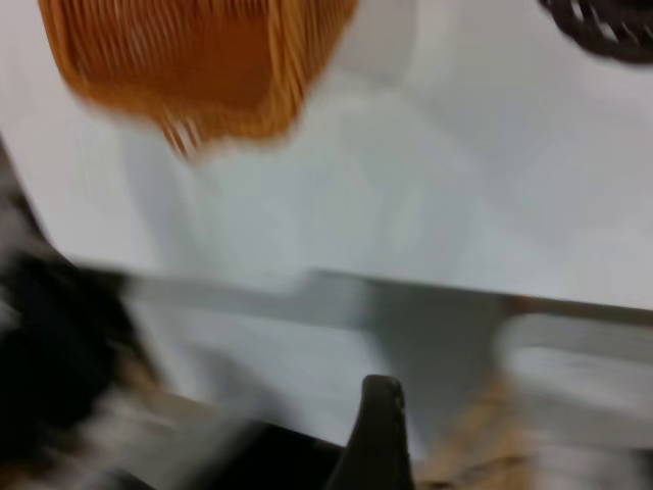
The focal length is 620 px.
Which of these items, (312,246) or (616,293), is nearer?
(616,293)

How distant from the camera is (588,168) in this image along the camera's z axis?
11.78 inches

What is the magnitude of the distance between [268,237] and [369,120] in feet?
0.52

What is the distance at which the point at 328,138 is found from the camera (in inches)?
15.83

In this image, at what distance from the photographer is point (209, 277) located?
59.1 centimetres

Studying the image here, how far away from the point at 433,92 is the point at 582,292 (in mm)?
133

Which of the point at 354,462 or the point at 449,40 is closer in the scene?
the point at 354,462

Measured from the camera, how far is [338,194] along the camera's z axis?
42.0cm

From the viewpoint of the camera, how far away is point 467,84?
32.1 centimetres

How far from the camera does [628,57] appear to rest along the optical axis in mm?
209

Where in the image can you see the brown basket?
(195, 61)

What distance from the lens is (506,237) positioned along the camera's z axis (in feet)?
1.14

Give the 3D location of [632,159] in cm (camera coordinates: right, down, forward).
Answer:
(14.1, -4.1, 28.4)

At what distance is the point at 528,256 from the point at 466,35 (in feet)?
0.40

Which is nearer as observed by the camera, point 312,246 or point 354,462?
point 354,462

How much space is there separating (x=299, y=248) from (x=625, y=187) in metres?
0.25

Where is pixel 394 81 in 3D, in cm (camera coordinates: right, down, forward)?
(4.1, -9.5, 35.0)

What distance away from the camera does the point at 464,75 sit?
1.052ft
